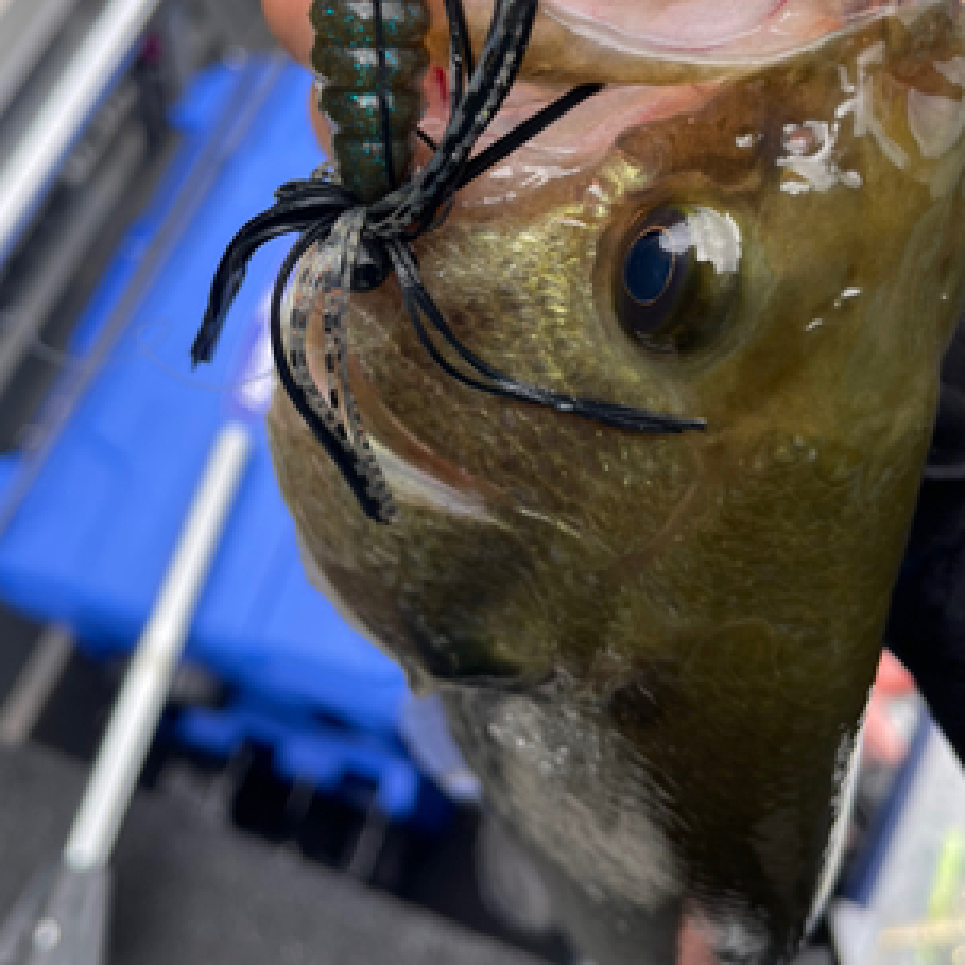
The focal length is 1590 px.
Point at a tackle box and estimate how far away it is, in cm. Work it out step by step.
Location: (157, 453)
Edge pixels: (195, 84), (227, 753)
Span in pixels = sqrt((227 - 195)^2 + (753 - 84)^2) = 670 px
Actual span: about 23.2 cm
Depth = focal length * actual span / span in pixels = 1590 * 23.2 / 670 = 55.1 cm
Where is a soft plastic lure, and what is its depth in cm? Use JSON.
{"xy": [393, 68], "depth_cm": 19.5}
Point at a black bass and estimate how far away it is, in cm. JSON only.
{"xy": [683, 310], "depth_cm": 20.5}
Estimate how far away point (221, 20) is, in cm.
71.5
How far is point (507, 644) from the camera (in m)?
0.244
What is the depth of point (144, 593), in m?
0.529
